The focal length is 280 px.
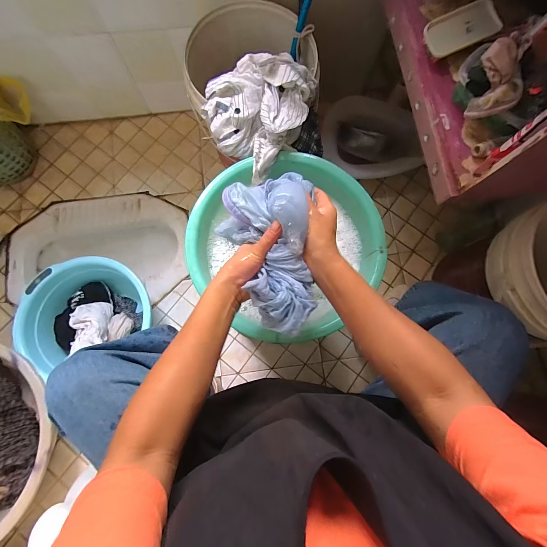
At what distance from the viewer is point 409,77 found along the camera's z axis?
57.3 centimetres

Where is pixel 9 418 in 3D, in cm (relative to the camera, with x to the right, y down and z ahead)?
(-69.8, 38.4, 73.5)

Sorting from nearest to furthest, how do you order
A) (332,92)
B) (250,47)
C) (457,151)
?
(457,151) → (250,47) → (332,92)

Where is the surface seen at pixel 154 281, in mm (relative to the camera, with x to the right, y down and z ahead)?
(-373, 26, 867)

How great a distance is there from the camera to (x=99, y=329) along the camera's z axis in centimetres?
72.1

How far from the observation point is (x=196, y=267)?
0.500 meters

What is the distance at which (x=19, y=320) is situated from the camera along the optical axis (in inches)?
28.04

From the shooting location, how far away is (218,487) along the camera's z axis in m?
0.227

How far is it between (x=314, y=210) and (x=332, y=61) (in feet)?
2.465

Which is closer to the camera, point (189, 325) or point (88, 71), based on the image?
point (189, 325)

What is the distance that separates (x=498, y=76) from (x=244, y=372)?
83.3 cm

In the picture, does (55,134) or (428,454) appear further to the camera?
(55,134)

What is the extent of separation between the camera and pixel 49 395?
37.1 cm

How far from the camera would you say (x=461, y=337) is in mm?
398

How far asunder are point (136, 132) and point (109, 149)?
11.1 cm

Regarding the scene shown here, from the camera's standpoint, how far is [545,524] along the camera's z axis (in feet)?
0.549

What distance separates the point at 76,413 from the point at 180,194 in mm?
741

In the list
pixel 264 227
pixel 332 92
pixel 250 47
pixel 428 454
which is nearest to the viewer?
pixel 428 454

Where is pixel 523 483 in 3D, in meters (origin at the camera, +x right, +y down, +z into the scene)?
(0.171, 0.144, 0.191)

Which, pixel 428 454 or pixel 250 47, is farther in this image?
pixel 250 47

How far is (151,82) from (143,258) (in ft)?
1.861

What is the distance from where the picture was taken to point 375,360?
332 mm

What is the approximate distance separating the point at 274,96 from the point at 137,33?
544 millimetres
